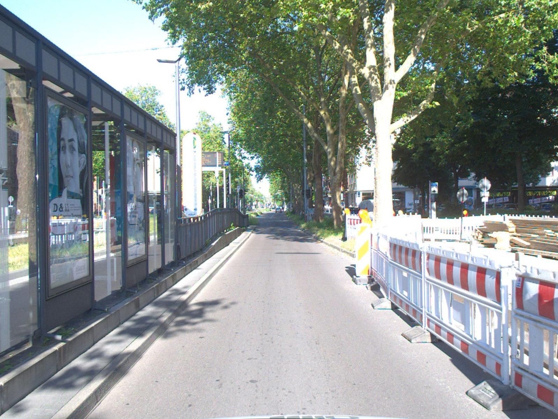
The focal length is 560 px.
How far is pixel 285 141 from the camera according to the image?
6949 cm

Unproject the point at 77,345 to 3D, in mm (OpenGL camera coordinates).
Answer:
(-1915, -1231, -5387)

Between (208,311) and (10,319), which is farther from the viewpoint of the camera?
(208,311)

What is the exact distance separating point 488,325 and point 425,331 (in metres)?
1.54

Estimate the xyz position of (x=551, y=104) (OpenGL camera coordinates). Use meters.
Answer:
(16.57, 6.06, -34.08)

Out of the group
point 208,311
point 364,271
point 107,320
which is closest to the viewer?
point 107,320

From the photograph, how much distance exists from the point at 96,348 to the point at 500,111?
3356 centimetres

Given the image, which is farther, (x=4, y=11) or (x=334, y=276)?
(x=334, y=276)

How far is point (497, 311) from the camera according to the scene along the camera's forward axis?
4.87 meters

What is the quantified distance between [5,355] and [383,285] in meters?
7.03

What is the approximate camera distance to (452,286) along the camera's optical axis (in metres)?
5.99

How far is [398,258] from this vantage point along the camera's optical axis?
8416 millimetres

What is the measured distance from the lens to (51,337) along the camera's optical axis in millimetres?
4958

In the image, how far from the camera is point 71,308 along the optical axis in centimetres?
567

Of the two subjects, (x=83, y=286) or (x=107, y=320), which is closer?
(x=83, y=286)

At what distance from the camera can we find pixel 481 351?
17.1 ft

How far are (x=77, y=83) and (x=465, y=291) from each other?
4478 millimetres

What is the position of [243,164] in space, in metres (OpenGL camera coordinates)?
(-3.34, 4.03, -53.48)

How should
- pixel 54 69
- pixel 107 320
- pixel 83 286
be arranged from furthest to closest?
pixel 107 320, pixel 83 286, pixel 54 69

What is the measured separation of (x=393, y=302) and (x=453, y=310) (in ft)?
9.33

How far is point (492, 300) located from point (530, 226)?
2029cm

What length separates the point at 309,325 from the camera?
24.7 feet

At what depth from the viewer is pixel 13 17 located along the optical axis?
14.5ft
